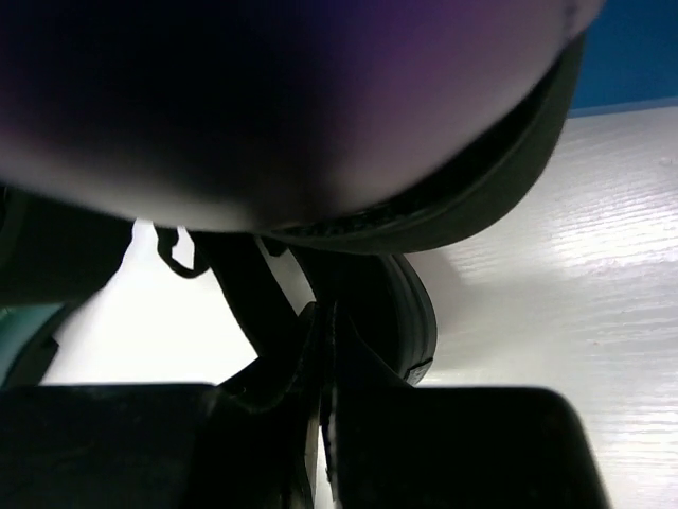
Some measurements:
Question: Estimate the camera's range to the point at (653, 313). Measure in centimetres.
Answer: 18

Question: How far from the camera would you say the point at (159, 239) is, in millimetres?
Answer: 304

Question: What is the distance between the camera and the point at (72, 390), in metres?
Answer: 0.03

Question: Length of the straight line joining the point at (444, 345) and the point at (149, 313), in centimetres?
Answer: 22

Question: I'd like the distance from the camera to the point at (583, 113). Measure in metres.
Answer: 0.19

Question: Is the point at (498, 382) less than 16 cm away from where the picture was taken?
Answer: No.

